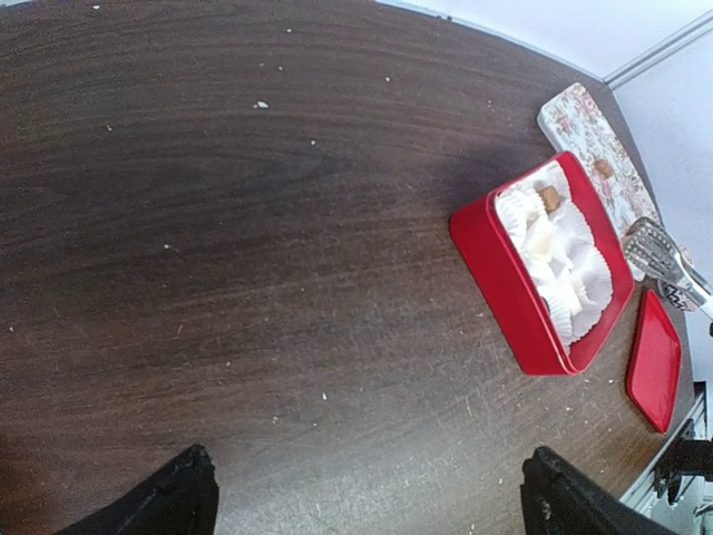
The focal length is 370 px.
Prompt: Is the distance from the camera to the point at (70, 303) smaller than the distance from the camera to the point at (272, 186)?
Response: Yes.

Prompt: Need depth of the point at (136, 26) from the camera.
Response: 24.6 centimeters.

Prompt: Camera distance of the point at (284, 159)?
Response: 28.2 centimeters.

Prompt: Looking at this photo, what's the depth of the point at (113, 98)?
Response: 23.0 centimeters.

